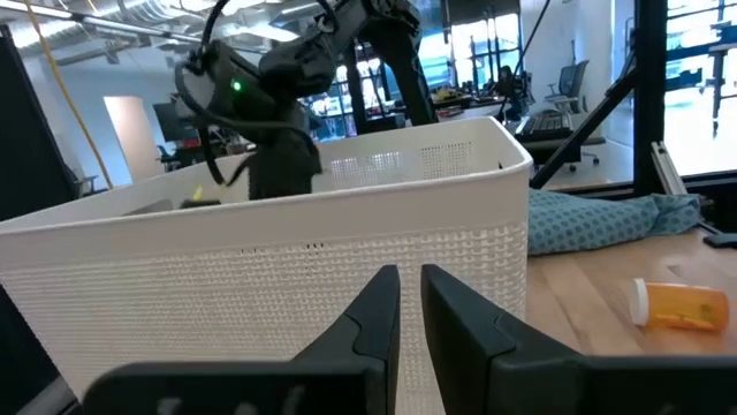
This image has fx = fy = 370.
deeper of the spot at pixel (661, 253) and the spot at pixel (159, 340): the spot at pixel (661, 253)
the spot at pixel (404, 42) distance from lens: 56.9 cm
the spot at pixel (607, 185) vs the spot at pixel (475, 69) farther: the spot at pixel (475, 69)
